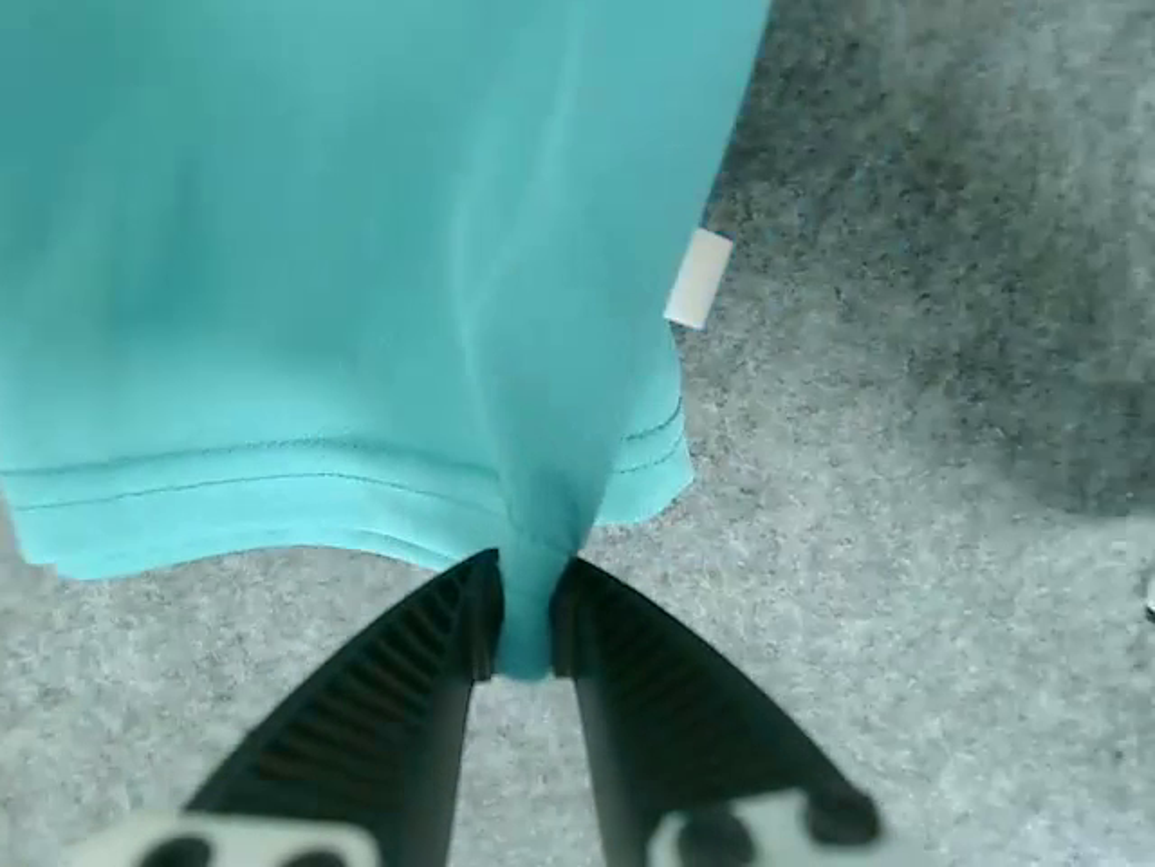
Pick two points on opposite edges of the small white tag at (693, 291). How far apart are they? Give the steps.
Real span: about 1.9 cm
Edge pixels: (682, 324), (715, 234)
Span in pixels = sqrt((715 - 682)^2 + (324 - 234)^2) = 96 px
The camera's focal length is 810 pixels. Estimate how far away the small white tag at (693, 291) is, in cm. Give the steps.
Distance = focal length * real span / span in pixels = 810 * 1.9 / 96 = 16.0 cm
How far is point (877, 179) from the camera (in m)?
0.17
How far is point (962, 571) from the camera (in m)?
0.20
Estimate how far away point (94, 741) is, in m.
0.20
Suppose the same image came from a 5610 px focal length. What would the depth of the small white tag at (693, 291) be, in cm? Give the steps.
Distance = focal length * real span / span in pixels = 5610 * 1.9 / 96 = 111.0 cm
